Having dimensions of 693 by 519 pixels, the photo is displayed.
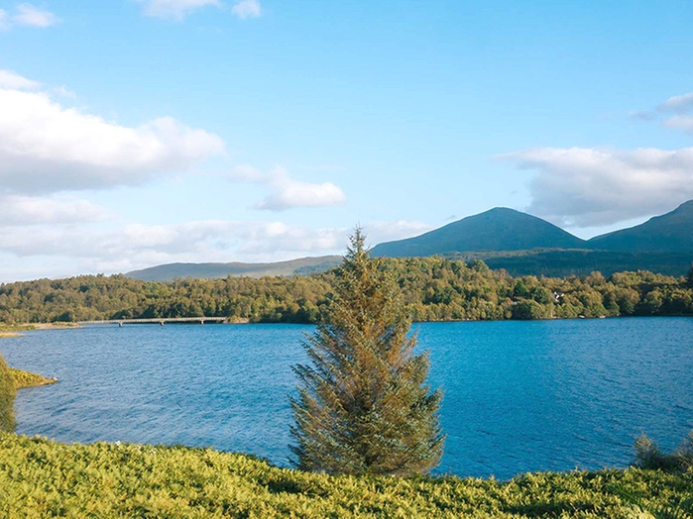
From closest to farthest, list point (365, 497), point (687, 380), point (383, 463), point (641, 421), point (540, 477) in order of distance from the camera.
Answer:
point (365, 497)
point (540, 477)
point (383, 463)
point (641, 421)
point (687, 380)

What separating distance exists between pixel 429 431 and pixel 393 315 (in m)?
4.94

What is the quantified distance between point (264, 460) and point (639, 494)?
9111 millimetres

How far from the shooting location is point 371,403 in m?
22.2

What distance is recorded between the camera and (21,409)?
54.4 meters

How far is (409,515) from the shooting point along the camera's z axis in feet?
30.9

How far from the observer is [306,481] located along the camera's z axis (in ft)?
39.5

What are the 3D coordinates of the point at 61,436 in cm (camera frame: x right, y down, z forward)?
(-2119, 1322, 4272)

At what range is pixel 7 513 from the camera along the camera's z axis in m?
7.90

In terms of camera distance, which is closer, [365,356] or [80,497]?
[80,497]

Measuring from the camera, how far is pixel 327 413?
73.3 feet

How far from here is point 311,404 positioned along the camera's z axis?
885 inches

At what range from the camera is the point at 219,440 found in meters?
38.9

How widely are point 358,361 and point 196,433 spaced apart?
2378 cm

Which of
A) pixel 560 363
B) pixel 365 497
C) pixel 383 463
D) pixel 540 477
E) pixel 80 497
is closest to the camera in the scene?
pixel 80 497

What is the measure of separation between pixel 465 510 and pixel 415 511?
122cm

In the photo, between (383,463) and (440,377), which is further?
(440,377)

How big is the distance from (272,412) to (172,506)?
39177 millimetres

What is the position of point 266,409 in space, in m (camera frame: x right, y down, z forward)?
(-6.82, 12.84, 48.39)

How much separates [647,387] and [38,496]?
2233 inches

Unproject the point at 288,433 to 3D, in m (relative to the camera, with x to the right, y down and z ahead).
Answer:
(-4.09, 12.26, 39.84)

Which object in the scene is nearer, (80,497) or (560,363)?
(80,497)

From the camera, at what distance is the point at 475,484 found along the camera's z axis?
13.0 metres
